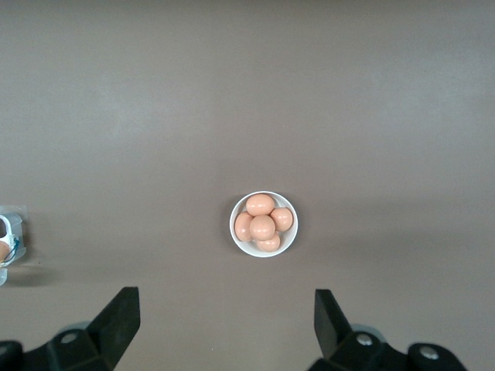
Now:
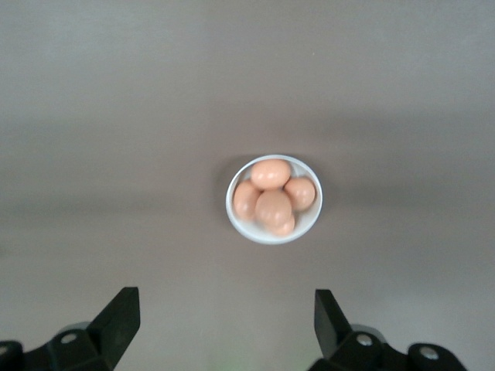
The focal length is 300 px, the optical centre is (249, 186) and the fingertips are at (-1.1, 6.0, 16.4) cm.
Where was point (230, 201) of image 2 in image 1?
[232, 227]
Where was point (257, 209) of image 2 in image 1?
[250, 229]
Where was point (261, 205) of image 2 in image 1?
[253, 225]
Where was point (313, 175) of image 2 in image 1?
[291, 207]
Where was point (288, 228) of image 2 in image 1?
[275, 244]
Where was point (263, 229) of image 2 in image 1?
[256, 246]
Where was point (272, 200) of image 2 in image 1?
[260, 221]
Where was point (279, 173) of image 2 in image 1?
[266, 204]
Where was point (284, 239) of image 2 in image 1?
[273, 253]
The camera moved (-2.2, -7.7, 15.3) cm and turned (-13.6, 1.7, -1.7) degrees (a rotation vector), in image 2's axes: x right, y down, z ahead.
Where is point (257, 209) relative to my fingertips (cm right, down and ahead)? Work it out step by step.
Match in image 1: (250, 229)
Lens distortion: small
Corrected for the turn = (250, 229) rotated by (13.6, -1.7, 1.7) degrees = (241, 157)
Parallax in y = 157 − 209 = -52 px
Pixels from centre = 157 − 186 = -29 px
Depth = (focal length × move down − pixels from centre × move ahead) / parallax = (300 × (-7.7) − (-29) × 15.3) / (-52) = (-2310 − (-443.7)) / (-52) = -1866.3 / (-52) = 35.9 cm
Right of the camera = (x − centre x) × depth / focal length = (257 − 249) × 35.9 / 300 = 1.0 cm
Down from the camera = (y − centre y) × depth / focal length = (209 − 186) × 35.9 / 300 = 2.8 cm
From the fingertips = (right, down, depth) − fingertips = (1.0, 2.8, 35.9) − (-1.1, 6.0, 16.4) = (2.1, -3.2, 19.5) cm
Between the fingers? no
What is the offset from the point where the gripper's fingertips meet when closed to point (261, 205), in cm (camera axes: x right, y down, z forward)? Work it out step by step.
Match in image 1: (253, 225)
Lens distortion: small
Corrected for the turn = (253, 225) rotated by (13.6, -1.7, 1.7) degrees = (244, 153)
Parallax in y = 153 − 205 = -52 px
Pixels from centre = 153 − 186 = -33 px
Depth = (focal length × move down − pixels from centre × move ahead) / parallax = (300 × (-7.7) − (-33) × 15.3) / (-52) = (-2310 − (-504.9)) / (-52) = -1805.1 / (-52) = 34.7 cm
Right of the camera = (x − centre x) × depth / focal length = (261 − 249) × 34.7 / 300 = 1.4 cm
Down from the camera = (y − centre y) × depth / focal length = (205 − 186) × 34.7 / 300 = 2.2 cm
From the fingertips = (right, down, depth) − fingertips = (1.4, 2.2, 34.7) − (-1.1, 6.0, 16.4) = (2.5, -3.8, 18.3) cm
Between the fingers? no
